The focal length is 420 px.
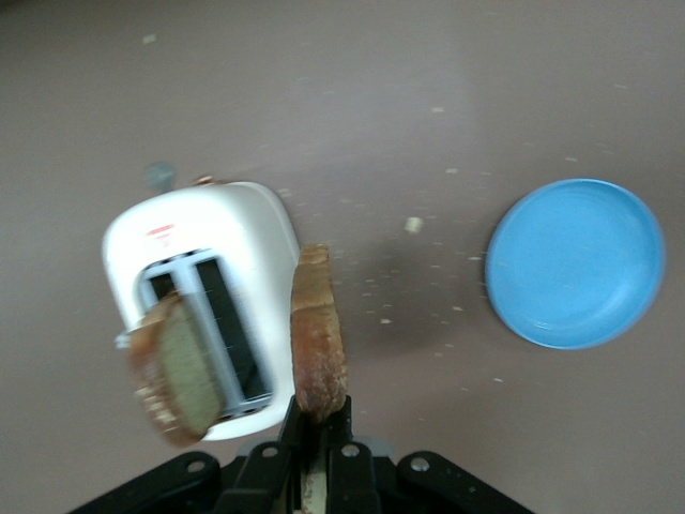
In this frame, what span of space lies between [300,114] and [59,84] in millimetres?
275

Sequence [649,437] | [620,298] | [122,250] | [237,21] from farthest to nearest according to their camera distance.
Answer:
[649,437] > [620,298] > [237,21] > [122,250]

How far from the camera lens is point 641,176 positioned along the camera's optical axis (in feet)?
1.56

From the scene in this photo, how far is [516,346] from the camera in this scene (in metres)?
0.52

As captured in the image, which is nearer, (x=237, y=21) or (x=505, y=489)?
(x=237, y=21)

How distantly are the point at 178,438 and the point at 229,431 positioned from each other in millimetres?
79

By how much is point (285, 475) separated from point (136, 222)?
0.28 m

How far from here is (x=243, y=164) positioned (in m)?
0.48

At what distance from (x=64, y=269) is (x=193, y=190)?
28.7cm

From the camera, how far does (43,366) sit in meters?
0.53

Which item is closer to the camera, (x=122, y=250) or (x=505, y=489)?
(x=122, y=250)

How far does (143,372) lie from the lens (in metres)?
0.28

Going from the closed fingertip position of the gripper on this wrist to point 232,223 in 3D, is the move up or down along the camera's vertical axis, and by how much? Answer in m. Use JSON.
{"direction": "up", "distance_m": 0.093}

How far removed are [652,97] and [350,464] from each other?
0.54 m

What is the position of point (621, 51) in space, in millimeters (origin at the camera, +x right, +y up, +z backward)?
(303, 231, -452)

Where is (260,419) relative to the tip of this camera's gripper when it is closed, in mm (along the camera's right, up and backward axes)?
(-64, -75, -196)

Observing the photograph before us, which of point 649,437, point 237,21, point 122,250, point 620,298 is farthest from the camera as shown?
point 649,437

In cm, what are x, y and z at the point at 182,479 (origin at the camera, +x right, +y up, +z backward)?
(-4.1, -5.4, -10.3)

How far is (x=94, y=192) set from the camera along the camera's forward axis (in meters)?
0.49

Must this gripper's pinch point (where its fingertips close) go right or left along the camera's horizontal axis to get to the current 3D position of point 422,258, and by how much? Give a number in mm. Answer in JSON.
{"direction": "right", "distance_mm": 101}

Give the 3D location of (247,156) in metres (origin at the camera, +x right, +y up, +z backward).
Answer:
(-0.113, 0.121, -0.478)

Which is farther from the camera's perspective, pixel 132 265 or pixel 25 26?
pixel 25 26

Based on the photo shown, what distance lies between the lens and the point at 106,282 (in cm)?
50.6

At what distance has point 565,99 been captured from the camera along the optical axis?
1.515ft

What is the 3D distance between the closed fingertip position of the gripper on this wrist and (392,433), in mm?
415

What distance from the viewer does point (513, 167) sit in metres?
0.48

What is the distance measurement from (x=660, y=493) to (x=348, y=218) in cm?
55.3
